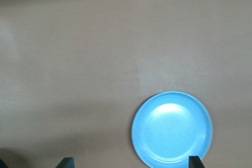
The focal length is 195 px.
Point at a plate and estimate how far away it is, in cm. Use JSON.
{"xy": [172, 132], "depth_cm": 48.4}
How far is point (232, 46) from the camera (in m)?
0.511
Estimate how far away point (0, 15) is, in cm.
45.0
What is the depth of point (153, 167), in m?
0.467
